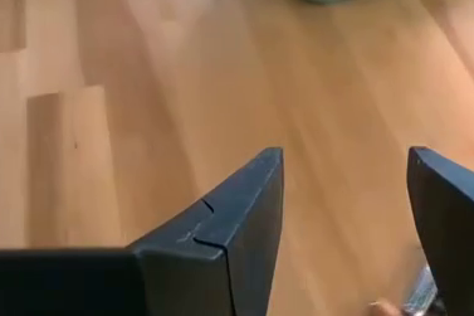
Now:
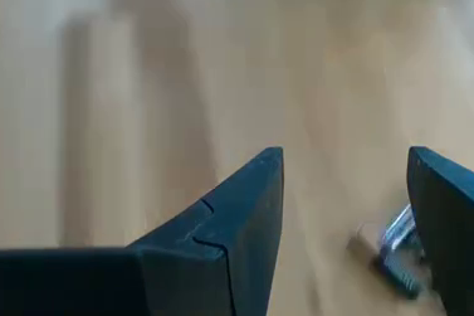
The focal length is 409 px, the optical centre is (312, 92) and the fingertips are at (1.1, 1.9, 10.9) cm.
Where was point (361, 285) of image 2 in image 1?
out of view
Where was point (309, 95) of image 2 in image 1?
[302, 144]
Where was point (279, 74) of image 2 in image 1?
[267, 126]
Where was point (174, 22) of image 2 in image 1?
[152, 81]
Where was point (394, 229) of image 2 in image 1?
[415, 299]
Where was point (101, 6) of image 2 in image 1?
[72, 76]
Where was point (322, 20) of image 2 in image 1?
[308, 64]
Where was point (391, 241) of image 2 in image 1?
[414, 312]
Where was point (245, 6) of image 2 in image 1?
[226, 58]
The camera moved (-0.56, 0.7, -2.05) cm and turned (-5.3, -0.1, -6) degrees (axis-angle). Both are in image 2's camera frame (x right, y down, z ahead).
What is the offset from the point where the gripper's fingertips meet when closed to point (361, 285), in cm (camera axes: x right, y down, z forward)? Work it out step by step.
In image 1: out of view, so can't triangulate
Depth by eye ~ 23.5 cm
Right of the camera = (x - centre x) * depth / focal length = (361 - 312) * 23.5 / 409 = 2.8 cm
Down from the camera = (y - centre y) * depth / focal length = (285 - 92) * 23.5 / 409 = 11.1 cm
From the fingertips = (right, down, depth) - fingertips = (2.8, 11.1, 23.5) - (1.1, 1.9, 10.9) = (1.7, 9.2, 12.6) cm
Between the fingers? no
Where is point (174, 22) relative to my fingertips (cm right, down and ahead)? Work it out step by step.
In image 1: (152, 81)
Lens distortion: small
Without the rotation = (152, 81) rotated by (5.3, 0.1, 6) degrees = (155, 26)
Parallax in x = 155 - 174 = -19 px
Pixels from centre = 155 - 312 = -157 px
Depth = (focal length * move right - pixels from centre * move ahead) / parallax = (409 * (-0.56) - (-157) * (-2.05)) / (-19) = (-229.04 - 321.85) / (-19) = -550.89 / (-19) = 29.0 cm
Right of the camera = (x - centre x) * depth / focal length = (174 - 312) * 29.0 / 409 = -9.8 cm
Down from the camera = (y - centre y) * depth / focal length = (22 - 92) * 29.0 / 409 = -5.0 cm
From the fingertips = (right, down, depth) - fingertips = (-9.8, -5.0, 29.0) - (1.1, 1.9, 10.9) = (-10.9, -6.9, 18.1) cm
Between the fingers? no
